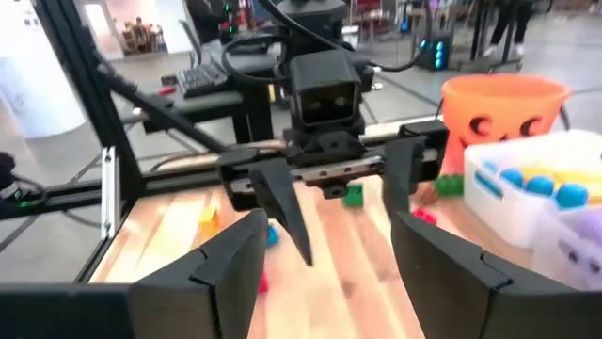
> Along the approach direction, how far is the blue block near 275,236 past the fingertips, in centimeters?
roughly 26.8 cm
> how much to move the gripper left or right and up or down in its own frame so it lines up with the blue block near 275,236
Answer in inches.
left by 1.8 in; down by 7.0 in
